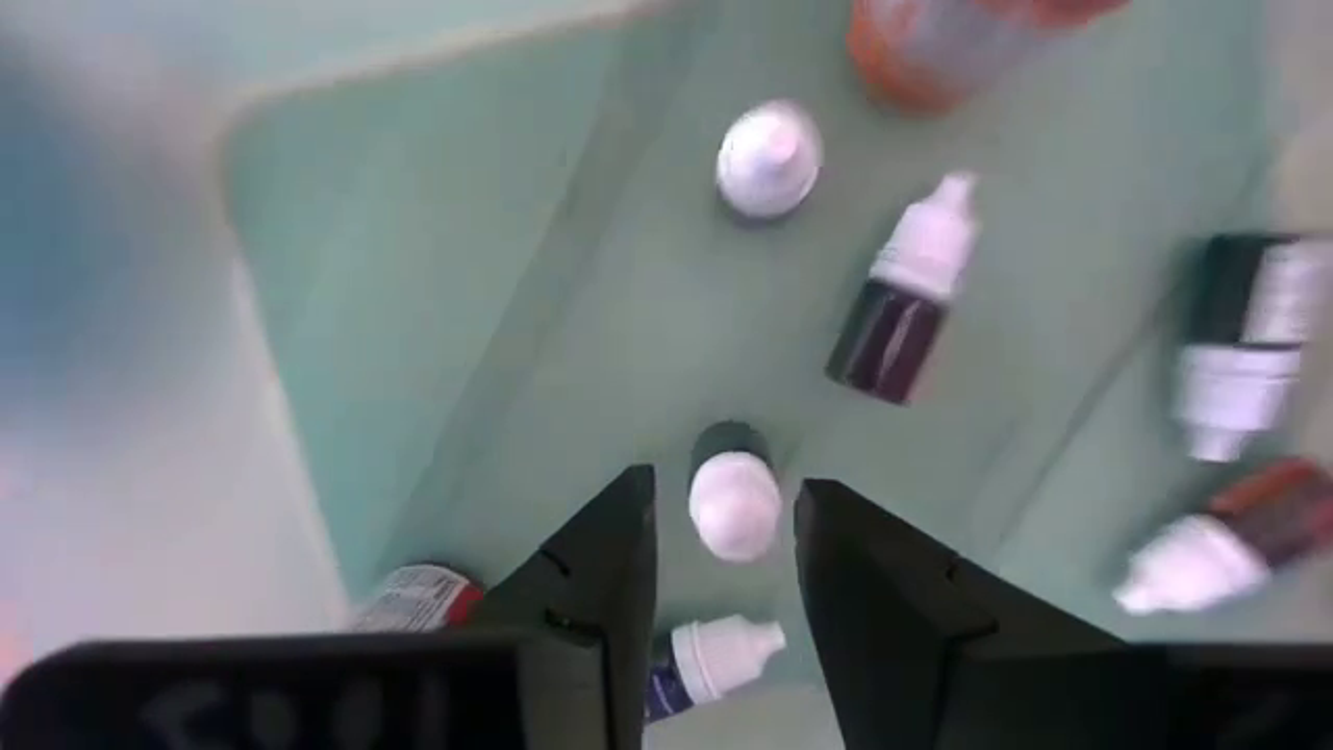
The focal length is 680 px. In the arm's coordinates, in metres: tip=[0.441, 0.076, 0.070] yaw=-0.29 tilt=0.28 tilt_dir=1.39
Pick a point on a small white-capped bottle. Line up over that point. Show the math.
Small white-capped bottle: pixel (734, 496)
Spot straight below the gripper: (730, 479)
Error right in the image: about 0.001 m
Error up in the image: about -0.003 m
Image right, in the arm's axes = (cos(yaw), sin(yaw)) = (cos(-0.29), sin(-0.29)) = (0.958, -0.286)
Image up, in the arm's axes = (-sin(yaw), cos(yaw)) = (0.286, 0.958)
Move = error right * image right + error up * image up = 0.001 * (0.958, -0.286) + (-0.003) * (0.286, 0.958) = (0.000, -0.003) m
Goal = tip + move = (0.441, 0.076) + (0.000, -0.003) = (0.441, 0.073) m
Length of the move = sqrt(0.000^2 + (-0.003)^2) = 0.003 m
Lined up already (within 0.02 m)? 0.003 < 0.02, so yes
